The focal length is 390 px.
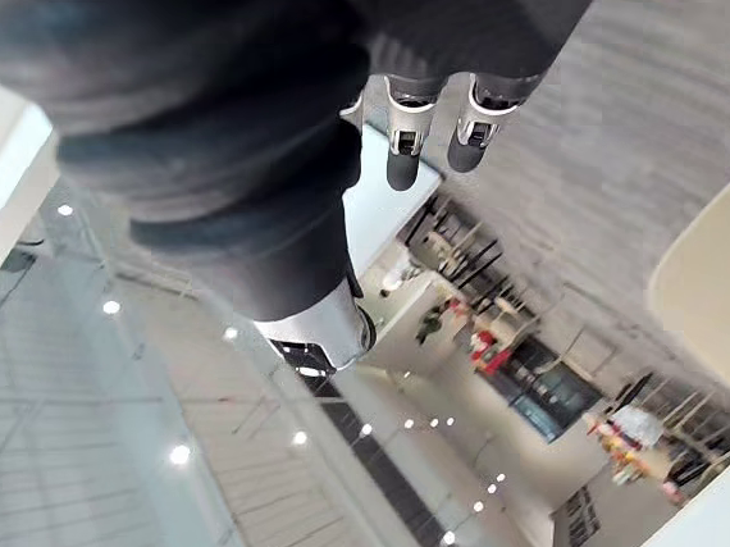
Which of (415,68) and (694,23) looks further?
(694,23)

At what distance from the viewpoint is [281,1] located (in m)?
0.063

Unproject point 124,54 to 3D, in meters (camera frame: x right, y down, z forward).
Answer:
(-0.051, -0.046, 0.080)

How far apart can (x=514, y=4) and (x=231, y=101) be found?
72mm

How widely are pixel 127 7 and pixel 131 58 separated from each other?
1.2 centimetres

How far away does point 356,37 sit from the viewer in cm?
9.1

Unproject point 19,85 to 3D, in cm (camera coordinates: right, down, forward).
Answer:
(-8.9, -4.9, 9.5)

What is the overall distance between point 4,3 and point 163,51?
0.048m

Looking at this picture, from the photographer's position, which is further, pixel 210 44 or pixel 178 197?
pixel 178 197

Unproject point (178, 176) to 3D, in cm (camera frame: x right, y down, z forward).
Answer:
(-5.9, -3.1, 12.0)

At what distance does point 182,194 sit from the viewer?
130mm

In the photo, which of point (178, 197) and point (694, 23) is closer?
point (178, 197)

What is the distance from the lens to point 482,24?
124mm

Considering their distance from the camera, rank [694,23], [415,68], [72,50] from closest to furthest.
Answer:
[72,50]
[415,68]
[694,23]

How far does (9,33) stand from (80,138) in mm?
34

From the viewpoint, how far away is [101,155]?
0.118 meters

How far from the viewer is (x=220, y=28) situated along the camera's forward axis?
0.240 ft

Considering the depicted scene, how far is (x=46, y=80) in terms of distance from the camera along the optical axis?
8.7 cm

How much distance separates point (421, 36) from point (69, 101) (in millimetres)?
98

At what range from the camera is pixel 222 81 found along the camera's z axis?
3.80 inches

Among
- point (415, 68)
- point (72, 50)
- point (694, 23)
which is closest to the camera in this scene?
point (72, 50)

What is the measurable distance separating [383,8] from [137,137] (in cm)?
7.1

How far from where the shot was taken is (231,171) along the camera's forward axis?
0.131m
